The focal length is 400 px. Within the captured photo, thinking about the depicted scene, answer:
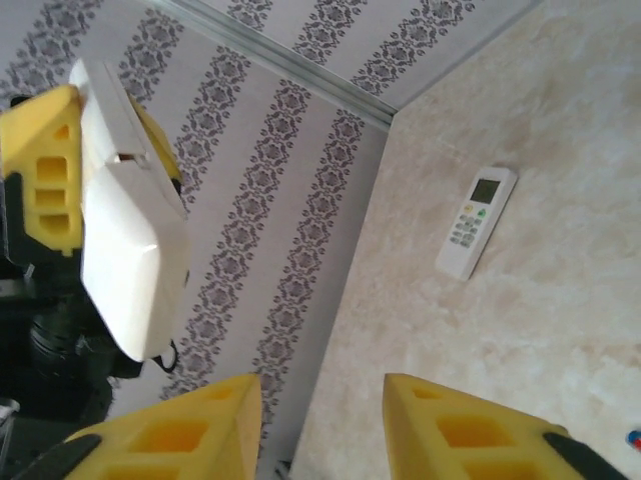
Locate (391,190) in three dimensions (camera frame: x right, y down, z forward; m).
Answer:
(0.125, -0.095, 0.698)

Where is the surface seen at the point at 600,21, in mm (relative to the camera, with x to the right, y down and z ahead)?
(281, -224, 392)

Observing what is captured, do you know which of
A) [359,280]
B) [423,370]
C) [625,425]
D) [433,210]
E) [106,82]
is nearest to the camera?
[106,82]

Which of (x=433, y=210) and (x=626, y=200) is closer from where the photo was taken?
(x=626, y=200)

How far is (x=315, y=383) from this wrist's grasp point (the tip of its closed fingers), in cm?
69.9

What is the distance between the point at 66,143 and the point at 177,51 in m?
0.69

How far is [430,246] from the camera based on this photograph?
52.5cm

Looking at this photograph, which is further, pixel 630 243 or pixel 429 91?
pixel 429 91

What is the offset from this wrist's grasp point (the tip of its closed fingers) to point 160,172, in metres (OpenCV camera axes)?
(-0.049, -0.057, 0.025)

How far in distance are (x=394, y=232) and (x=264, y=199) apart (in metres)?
0.27

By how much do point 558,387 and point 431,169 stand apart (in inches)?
14.64

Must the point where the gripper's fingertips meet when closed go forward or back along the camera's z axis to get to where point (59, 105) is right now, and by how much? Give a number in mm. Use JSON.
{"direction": "forward", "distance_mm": 51}

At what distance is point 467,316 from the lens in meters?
0.41

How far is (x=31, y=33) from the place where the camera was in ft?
2.12

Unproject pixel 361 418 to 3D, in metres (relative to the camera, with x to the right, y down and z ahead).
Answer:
(0.054, 0.232, 0.522)

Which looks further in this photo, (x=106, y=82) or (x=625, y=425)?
(x=625, y=425)

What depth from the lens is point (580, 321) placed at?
30.2 centimetres

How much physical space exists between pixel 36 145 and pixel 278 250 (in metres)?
0.62

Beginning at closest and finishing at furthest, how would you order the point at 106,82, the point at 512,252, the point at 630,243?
the point at 106,82 < the point at 630,243 < the point at 512,252

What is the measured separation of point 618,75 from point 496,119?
150 mm

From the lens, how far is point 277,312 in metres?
0.74

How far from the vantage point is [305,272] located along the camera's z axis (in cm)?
77.4

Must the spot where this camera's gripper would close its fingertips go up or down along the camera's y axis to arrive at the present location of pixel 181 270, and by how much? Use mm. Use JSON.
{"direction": "up", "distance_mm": 28}

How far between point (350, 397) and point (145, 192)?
0.53 m

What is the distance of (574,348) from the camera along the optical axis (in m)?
0.30

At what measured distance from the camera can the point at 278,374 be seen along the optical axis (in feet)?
2.39

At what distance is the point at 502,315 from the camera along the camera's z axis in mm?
373
